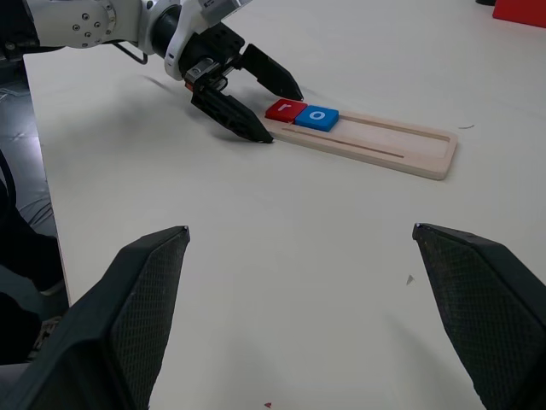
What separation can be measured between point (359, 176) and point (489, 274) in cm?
19.5

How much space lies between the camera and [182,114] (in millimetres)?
355

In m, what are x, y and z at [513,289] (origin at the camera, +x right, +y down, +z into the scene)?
(0.047, 0.016, 0.064)

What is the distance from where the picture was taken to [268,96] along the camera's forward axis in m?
0.361

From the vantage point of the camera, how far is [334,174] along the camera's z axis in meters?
0.264

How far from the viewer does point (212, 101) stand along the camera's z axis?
0.972ft

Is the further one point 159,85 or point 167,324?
point 159,85

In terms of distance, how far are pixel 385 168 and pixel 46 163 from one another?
306 millimetres

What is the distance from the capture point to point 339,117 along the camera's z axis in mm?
310

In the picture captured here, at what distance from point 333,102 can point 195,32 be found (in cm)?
14.5

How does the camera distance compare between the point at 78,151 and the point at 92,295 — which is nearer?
the point at 92,295

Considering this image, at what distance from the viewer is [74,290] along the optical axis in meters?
0.207

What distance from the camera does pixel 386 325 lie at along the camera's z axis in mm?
160

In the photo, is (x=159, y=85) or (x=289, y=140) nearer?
(x=289, y=140)

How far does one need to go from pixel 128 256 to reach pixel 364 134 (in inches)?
9.92

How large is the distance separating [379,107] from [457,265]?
274 millimetres

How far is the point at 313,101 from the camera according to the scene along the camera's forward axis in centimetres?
34.4

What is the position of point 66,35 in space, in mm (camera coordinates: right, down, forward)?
(-173, -146, 284)

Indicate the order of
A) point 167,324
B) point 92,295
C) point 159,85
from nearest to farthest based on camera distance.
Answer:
point 92,295
point 167,324
point 159,85

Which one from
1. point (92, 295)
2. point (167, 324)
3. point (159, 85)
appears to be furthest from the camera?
point (159, 85)

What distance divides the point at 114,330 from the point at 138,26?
332mm

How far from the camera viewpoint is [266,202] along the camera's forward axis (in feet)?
0.819

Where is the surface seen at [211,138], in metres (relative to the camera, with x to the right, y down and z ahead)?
(-0.055, -0.063, 0.318)
